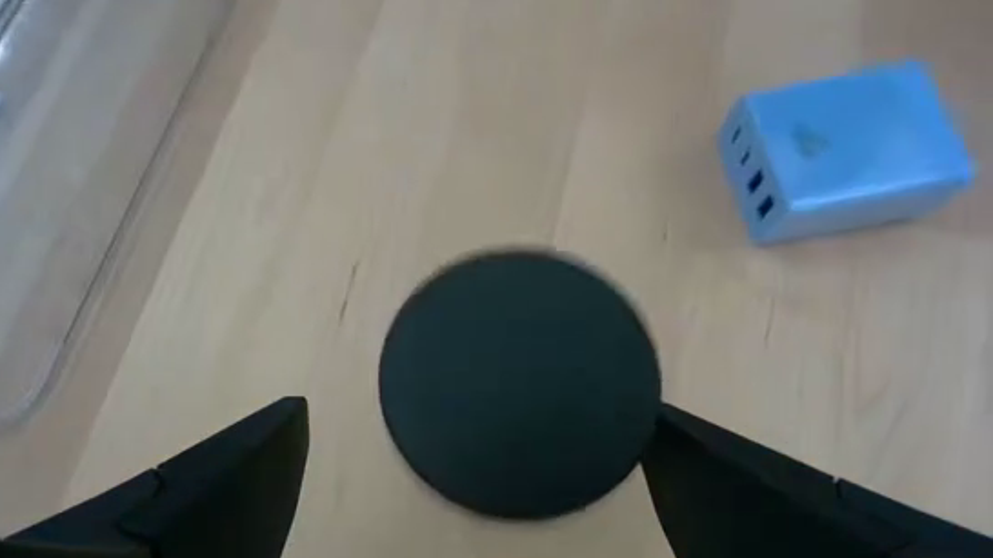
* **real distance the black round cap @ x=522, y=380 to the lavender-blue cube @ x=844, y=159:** 6.2 inches.
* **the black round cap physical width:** 1.7 inches.
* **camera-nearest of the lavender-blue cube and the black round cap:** The black round cap.
